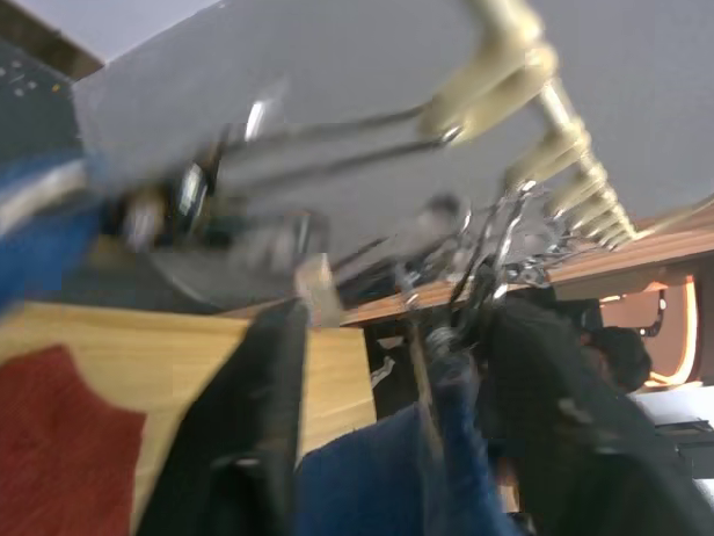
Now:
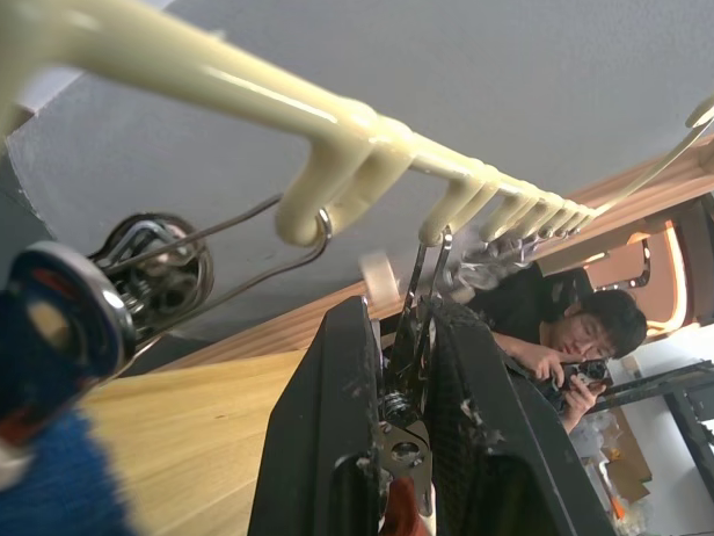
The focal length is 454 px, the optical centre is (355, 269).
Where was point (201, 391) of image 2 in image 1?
hidden
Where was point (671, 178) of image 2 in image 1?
[701, 226]
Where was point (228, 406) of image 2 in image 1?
hidden
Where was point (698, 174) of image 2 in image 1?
out of view
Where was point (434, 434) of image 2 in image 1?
on the gripper
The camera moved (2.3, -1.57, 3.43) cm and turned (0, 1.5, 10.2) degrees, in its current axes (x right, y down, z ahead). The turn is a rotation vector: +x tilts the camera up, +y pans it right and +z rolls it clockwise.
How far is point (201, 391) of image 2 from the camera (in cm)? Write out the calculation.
Same point in image 1: hidden, so can't triangulate
Depth ≈ 34.6 cm
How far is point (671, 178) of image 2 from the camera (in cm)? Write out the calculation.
Same point in image 1: (701, 226)
Lens distortion: too large to triangulate
Depth ≈ 37.2 cm
